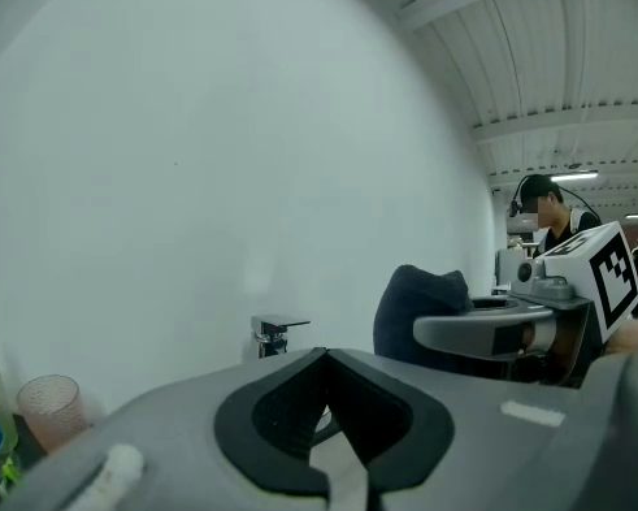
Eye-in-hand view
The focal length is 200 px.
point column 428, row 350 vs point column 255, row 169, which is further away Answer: Point column 255, row 169.
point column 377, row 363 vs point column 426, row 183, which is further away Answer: Point column 426, row 183.
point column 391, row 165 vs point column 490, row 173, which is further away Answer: Point column 490, row 173.
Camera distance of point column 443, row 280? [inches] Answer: 4.7 inches.
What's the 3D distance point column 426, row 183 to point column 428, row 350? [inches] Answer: 32.3 inches.
